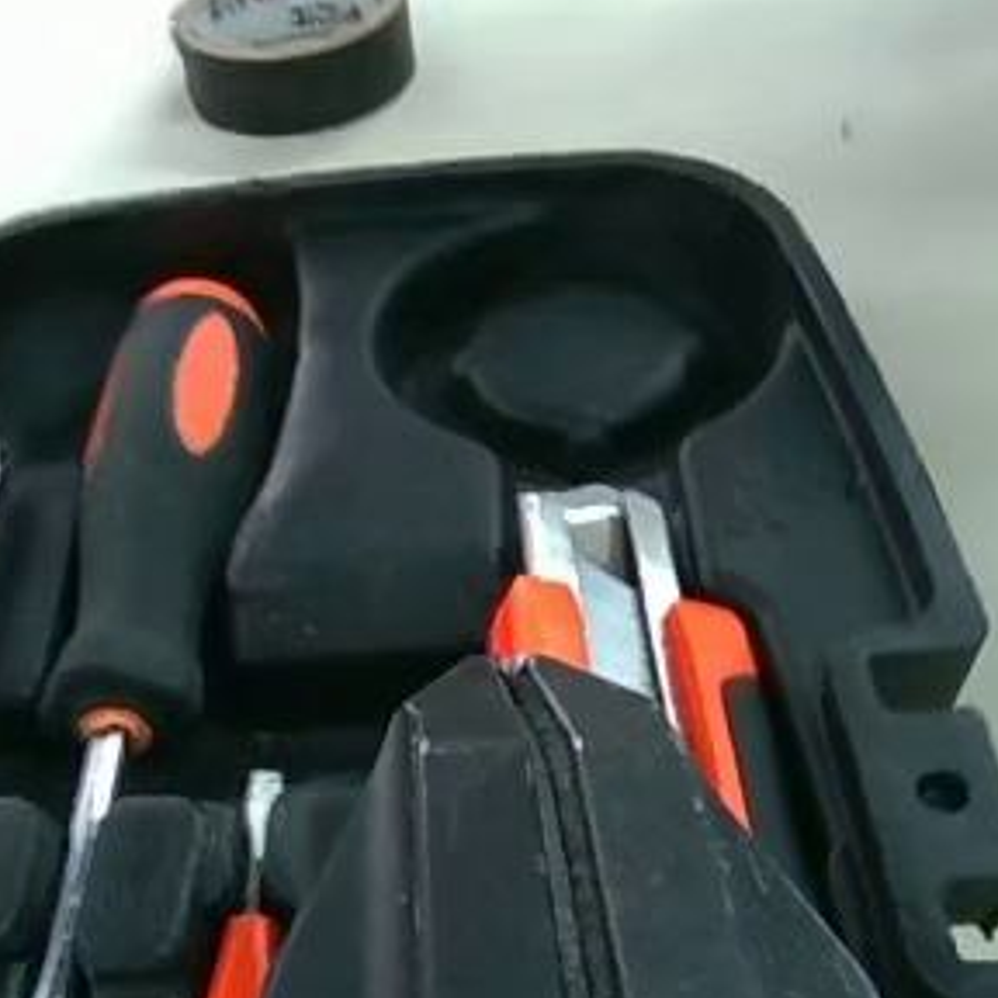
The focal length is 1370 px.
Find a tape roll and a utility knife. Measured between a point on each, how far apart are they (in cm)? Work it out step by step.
Tape roll: at (292, 39), depth ~ 28.8 cm
Utility knife: at (594, 601), depth ~ 15.7 cm
Offset across the image ~ 13.1 cm
Depth offset = 28.8 - 15.7 = 13.1 cm
Total distance = sqrt(offset across the image**2 + depth offset**2) = sqrt(13.1**2 + 13.1**2) = 18.5 cm
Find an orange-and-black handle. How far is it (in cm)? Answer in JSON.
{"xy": [154, 490], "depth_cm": 17.9}
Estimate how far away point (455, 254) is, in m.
0.21
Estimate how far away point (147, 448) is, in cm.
18.4
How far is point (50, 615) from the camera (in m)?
0.18
